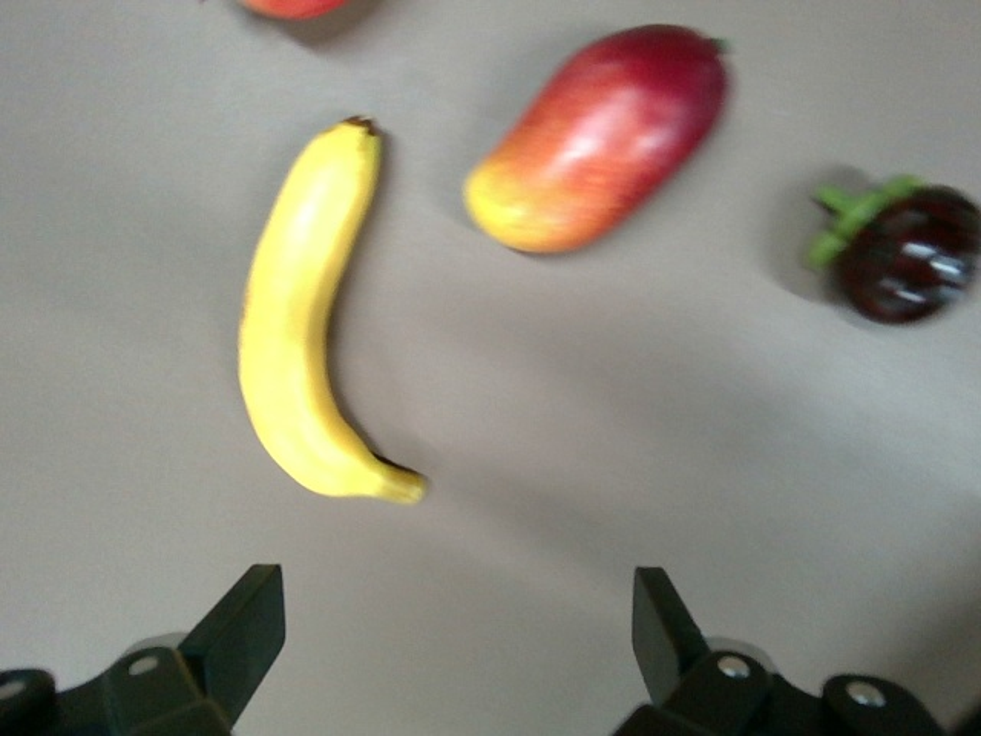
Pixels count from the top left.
Q: How far apart are the mango near (x=598, y=140) and the dark fruit near (x=906, y=259) in real space, point to point?
A: 139 millimetres
Q: How long would the mango near (x=598, y=140) be if I held it up to a ruler?
A: 114 millimetres
Q: camera to the mango near (x=598, y=140) distance pls
A: 236 millimetres
Q: Check whether the mango near (x=598, y=140) measures more than 100 millimetres from side to side. Yes or no?
A: no
Q: Estimate depth: the dark fruit near (x=906, y=259).
A: 246 millimetres
